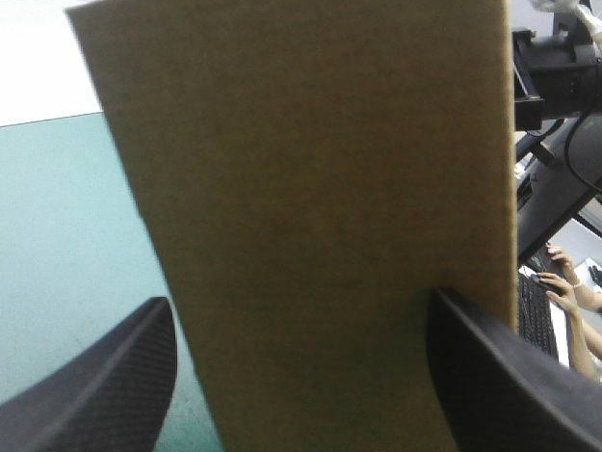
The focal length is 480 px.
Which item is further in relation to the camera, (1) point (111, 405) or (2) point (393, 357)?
(2) point (393, 357)

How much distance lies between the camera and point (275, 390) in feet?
0.461

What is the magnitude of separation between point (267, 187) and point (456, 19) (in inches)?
2.13

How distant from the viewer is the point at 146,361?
0.099 metres

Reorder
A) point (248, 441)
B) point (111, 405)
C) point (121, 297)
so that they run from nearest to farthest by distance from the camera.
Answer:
point (111, 405) < point (248, 441) < point (121, 297)

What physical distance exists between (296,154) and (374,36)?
3.1 cm

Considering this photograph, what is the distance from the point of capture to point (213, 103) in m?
0.107

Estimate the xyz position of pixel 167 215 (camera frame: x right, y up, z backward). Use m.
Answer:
(-0.034, 0.003, -0.120)

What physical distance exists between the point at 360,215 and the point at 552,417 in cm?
5.8

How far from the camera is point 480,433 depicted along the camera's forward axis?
94 millimetres

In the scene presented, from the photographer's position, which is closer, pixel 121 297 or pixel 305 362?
pixel 305 362

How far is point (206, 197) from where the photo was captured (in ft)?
0.382

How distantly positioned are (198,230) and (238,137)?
0.089 ft

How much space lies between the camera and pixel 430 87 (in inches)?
3.95

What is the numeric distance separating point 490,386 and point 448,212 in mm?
39

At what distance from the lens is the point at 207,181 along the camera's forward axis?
0.376ft

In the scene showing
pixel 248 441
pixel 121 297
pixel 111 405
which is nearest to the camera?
pixel 111 405

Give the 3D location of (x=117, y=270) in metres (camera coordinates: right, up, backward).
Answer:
(-0.197, -0.047, -0.516)

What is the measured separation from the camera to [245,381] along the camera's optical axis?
0.140 meters

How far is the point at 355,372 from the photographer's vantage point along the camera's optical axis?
13.3cm

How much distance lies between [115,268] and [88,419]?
0.472 meters

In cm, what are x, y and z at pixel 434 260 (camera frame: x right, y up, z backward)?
(3.2, -0.8, -11.6)
